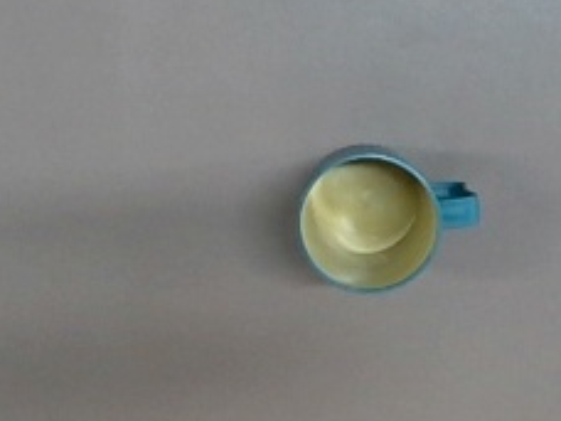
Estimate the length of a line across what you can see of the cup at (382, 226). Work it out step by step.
Physical size ≈ 9.5 cm
Endpoints: (306, 192), (434, 250)
Size in pixels = √((434 − 306)² + (250 − 192)²) = 141 px
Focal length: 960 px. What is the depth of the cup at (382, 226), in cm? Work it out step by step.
Distance from the camera = focal length × physical size ÷ size in pixels = 960 × 9.5 ÷ 141 = 64.7 cm
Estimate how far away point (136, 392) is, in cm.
67.2
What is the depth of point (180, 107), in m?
0.630
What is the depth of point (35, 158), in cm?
64.1
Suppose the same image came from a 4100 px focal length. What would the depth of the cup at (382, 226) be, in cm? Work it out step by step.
Distance from the camera = focal length × physical size ÷ size in pixels = 4100 × 9.5 ÷ 141 = 276.2 cm
